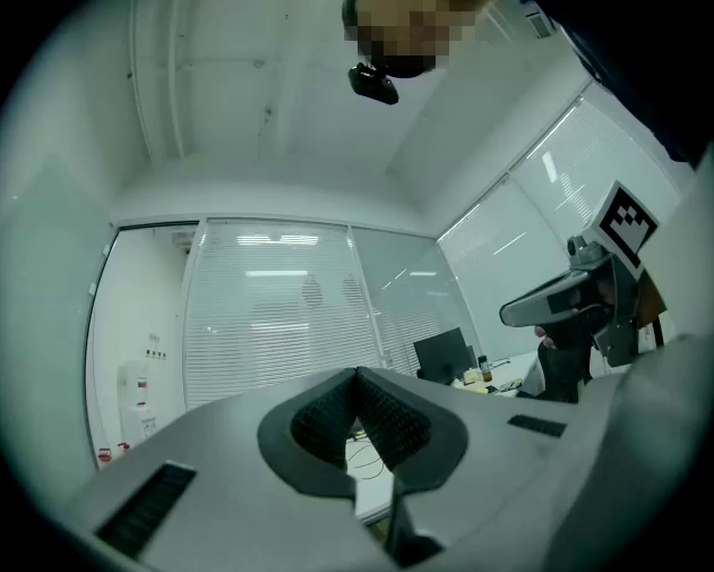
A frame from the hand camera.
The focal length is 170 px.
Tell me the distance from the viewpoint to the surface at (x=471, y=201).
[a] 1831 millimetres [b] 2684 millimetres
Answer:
[a] 1831 millimetres
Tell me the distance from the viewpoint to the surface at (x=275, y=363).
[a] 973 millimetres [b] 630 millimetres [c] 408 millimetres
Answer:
[a] 973 millimetres
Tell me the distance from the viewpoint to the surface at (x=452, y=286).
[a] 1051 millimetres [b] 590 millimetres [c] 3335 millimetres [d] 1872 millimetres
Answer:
[d] 1872 millimetres
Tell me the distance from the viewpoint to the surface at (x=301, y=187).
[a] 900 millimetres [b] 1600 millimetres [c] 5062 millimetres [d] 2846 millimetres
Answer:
[b] 1600 millimetres
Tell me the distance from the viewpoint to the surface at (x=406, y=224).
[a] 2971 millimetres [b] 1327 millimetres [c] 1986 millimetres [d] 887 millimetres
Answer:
[c] 1986 millimetres
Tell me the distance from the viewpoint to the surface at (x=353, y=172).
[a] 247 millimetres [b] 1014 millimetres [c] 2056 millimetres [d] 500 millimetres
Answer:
[c] 2056 millimetres
